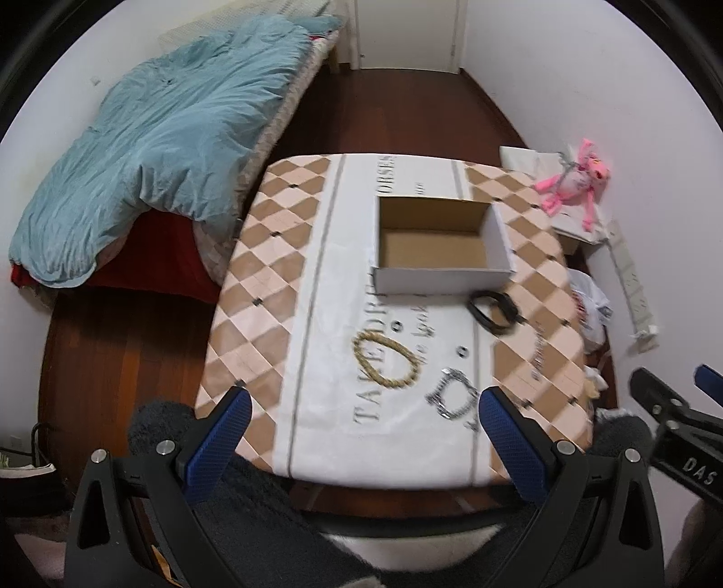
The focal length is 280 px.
**Question:** For the surface at (213, 123) and the surface at (354, 74), whose distance to the camera is larger?
**Answer:** The surface at (354, 74).

**Question:** Let me know the depth of the surface at (206, 443). In m, please.
**Answer:** 0.070 meters.

**Question:** in the picture how much farther away the surface at (429, 85) is than the surface at (220, 326)
In m, please.
**Answer:** 1.199 meters.

**Question:** Depth estimate for the surface at (163, 426), please. In m, please.
**Answer:** 0.259 meters.

**Question:** Where along the depth axis is the surface at (202, 215), counting from the camera, in m?
**Answer:** 0.414 meters.

